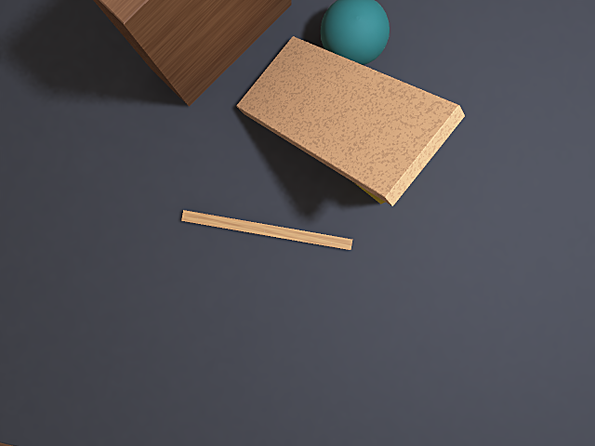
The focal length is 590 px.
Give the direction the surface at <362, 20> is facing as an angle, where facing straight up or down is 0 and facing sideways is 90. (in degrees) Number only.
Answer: 8
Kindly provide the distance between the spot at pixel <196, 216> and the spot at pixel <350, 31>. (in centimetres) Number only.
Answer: 19.7
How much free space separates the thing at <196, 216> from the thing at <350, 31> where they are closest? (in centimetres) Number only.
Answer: 14.2
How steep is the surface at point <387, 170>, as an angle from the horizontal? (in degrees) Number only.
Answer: 40
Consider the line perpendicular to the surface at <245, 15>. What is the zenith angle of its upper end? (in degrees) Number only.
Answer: 90
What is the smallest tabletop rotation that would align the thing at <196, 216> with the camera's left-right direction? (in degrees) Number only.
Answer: 10
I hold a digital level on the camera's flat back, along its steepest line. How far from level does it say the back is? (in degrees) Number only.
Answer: 2
